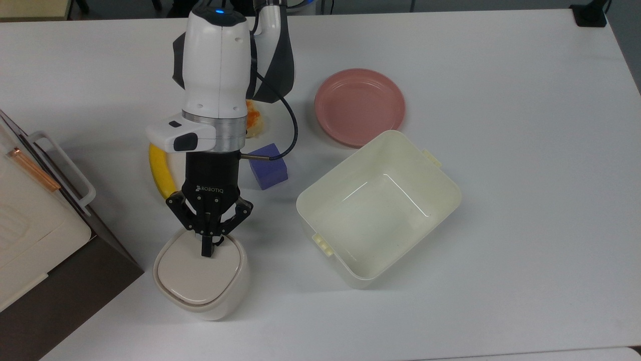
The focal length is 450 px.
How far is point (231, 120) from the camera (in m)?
0.595
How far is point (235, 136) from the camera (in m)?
0.609
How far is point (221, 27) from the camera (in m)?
0.552
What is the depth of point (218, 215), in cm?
66.3
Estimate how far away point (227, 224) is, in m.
0.674
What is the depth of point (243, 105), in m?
0.609
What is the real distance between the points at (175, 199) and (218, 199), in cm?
6.9
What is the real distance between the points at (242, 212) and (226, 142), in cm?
11.8
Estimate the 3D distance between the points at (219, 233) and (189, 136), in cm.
17.7
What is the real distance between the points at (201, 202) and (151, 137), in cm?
12.1
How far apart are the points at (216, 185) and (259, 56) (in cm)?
20.1
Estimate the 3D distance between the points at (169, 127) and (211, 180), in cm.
9.2
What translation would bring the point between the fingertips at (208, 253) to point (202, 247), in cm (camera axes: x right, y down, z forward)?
-0.5, -1.1, -1.6
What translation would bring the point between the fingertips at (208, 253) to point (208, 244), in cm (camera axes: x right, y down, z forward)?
0.5, -1.6, -1.8
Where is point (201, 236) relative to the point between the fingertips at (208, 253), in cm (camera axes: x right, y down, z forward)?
-0.6, -2.9, -1.8
